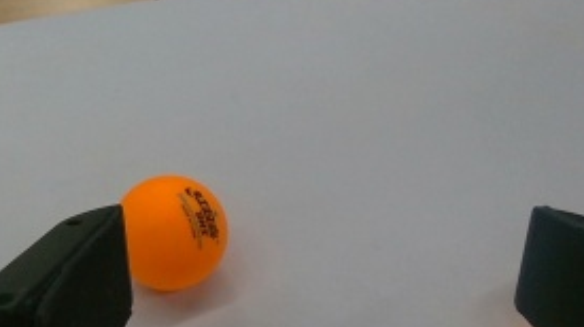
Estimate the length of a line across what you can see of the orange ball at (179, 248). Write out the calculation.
True size: about 3.8 cm
Edges: (169, 176), (185, 287)
Size in pixels = sqrt((185 - 169)^2 + (287 - 176)^2) = 112 px
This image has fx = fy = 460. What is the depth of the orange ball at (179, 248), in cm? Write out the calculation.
Depth = focal length * true size / size in pixels = 460 * 3.8 / 112 = 15.6 cm
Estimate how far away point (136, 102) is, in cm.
24.6
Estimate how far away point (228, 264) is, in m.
0.181
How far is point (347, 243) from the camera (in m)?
0.193
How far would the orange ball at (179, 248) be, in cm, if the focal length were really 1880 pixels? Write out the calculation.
Depth = focal length * true size / size in pixels = 1880 * 3.8 / 112 = 63.8 cm
